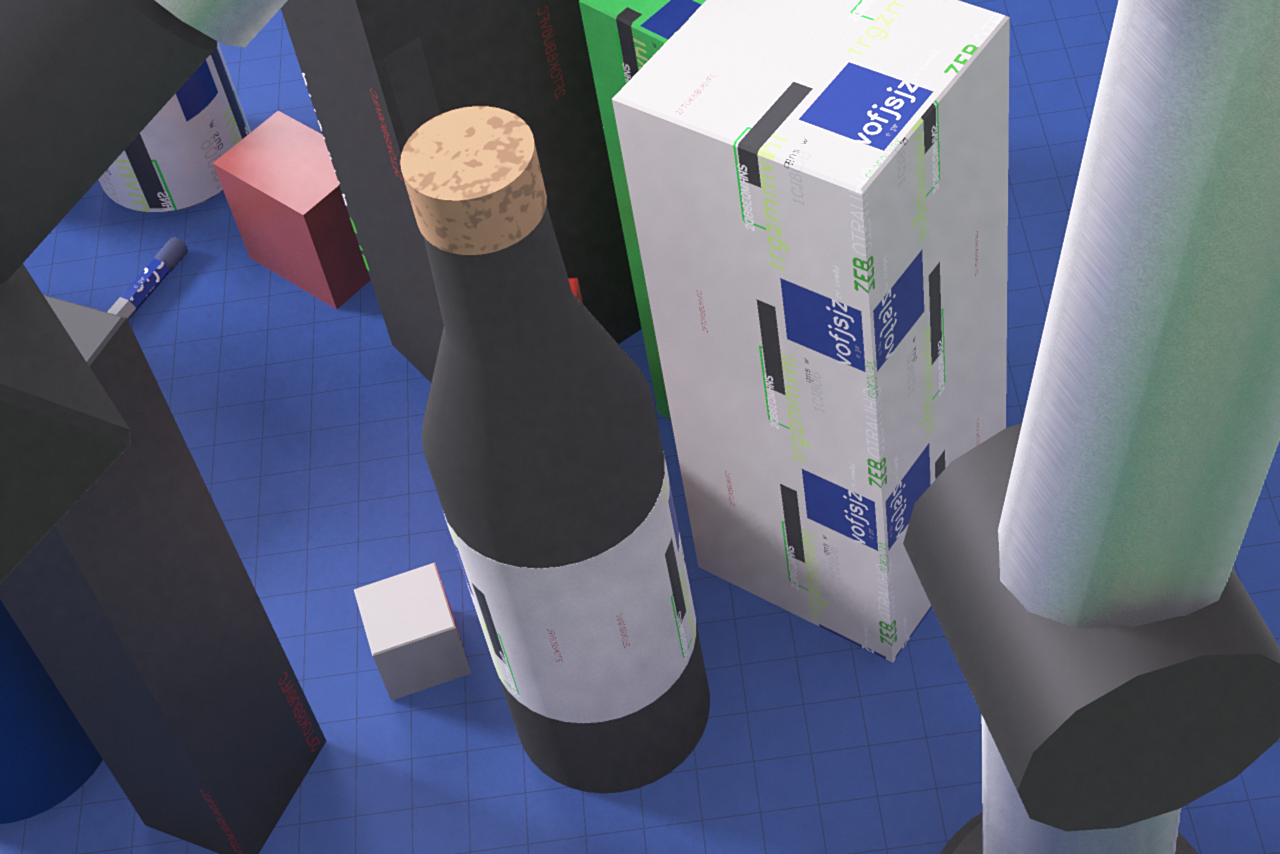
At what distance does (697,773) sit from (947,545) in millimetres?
208

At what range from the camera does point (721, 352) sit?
564 mm

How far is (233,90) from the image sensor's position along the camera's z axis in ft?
2.605

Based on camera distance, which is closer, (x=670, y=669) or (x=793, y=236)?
(x=793, y=236)

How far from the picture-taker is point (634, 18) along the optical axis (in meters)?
0.562

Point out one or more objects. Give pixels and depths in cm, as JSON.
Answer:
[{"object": "box", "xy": [824, 283], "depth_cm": 51.3}]

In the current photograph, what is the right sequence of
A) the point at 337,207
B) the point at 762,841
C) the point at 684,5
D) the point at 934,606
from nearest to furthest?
the point at 934,606 → the point at 684,5 → the point at 762,841 → the point at 337,207

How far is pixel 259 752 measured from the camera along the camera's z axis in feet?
1.977

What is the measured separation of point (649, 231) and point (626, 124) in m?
0.037

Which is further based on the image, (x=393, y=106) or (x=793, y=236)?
(x=393, y=106)

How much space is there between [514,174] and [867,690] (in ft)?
0.789

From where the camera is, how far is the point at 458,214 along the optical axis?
0.453 m

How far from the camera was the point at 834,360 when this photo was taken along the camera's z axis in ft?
1.754

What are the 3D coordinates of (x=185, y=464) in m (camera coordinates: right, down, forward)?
(-0.116, 0.010, 0.530)

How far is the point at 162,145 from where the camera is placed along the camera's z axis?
2.529ft

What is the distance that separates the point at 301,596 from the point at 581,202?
0.157 m

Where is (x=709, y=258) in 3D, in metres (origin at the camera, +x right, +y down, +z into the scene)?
(0.018, -0.043, 0.536)

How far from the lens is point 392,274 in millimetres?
690
